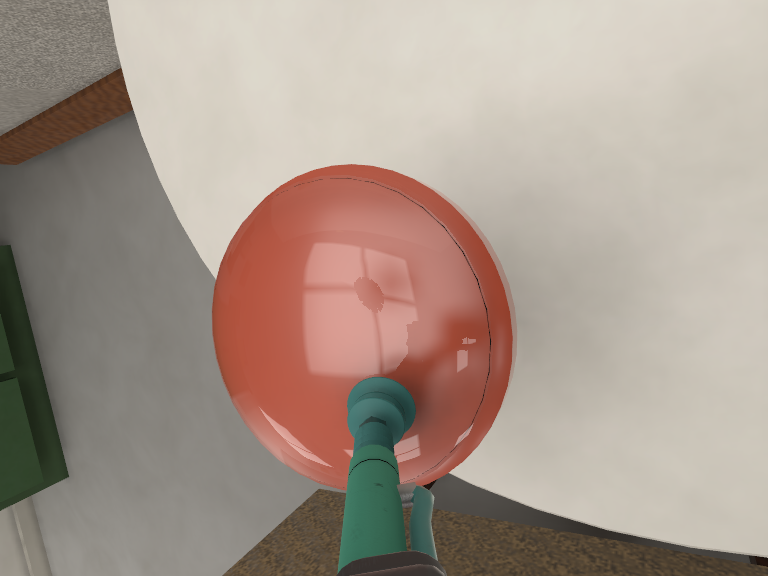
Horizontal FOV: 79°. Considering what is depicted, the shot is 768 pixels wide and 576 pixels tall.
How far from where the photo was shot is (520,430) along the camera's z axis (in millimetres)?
443

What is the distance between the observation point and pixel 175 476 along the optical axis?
2.067 metres

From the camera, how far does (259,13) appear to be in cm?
50.4

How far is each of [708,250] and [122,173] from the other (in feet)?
6.701

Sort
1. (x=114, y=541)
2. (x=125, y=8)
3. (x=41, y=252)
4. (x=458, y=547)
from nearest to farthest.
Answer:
1. (x=125, y=8)
2. (x=458, y=547)
3. (x=41, y=252)
4. (x=114, y=541)

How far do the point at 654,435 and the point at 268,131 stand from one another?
0.486m

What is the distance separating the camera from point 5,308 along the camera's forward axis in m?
2.392

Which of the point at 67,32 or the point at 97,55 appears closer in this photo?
the point at 67,32

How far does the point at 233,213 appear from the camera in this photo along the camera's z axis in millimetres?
577

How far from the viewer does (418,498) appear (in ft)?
0.461

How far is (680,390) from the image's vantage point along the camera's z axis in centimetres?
37.1

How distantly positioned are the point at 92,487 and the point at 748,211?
301.4cm

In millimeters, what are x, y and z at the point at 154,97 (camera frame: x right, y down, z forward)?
(-301, -250, 609)

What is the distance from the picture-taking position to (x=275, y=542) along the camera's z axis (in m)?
0.878

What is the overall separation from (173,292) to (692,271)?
1.835 m

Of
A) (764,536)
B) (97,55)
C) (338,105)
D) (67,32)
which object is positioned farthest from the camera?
(97,55)

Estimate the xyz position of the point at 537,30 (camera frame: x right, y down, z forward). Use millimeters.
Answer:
(124, -208, 375)

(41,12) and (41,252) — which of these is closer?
(41,12)

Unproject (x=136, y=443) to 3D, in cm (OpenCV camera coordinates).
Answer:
(-116.0, 72.9, 217.7)

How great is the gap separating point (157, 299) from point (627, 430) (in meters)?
1.887

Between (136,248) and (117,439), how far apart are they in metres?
1.000

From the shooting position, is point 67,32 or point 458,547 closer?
point 458,547

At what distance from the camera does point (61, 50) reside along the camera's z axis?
1224 millimetres
